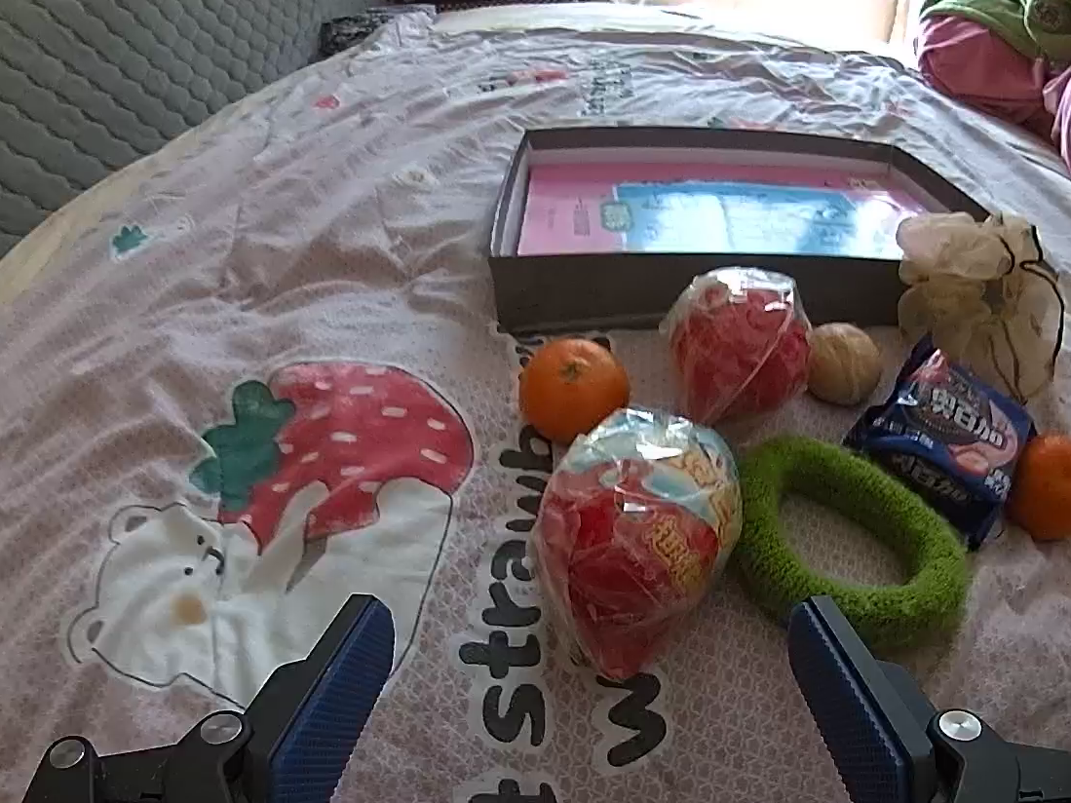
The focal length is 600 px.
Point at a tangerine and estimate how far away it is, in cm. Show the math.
Position in the image: (570, 383)
Endpoints: (523, 416), (613, 356)
Size in the image = √((613 − 523)² + (416 − 356)²) = 108 px
Physical size ≈ 3.7 cm
Distance = focal length × physical size ÷ size in the image = 600 × 3.7 ÷ 108 = 20.6 cm
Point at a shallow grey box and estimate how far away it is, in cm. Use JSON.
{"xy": [631, 286], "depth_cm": 25.2}
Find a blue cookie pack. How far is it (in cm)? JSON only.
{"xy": [944, 431], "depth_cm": 18.6}
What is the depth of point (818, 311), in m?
0.262
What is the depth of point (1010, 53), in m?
0.683
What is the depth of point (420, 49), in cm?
78.1
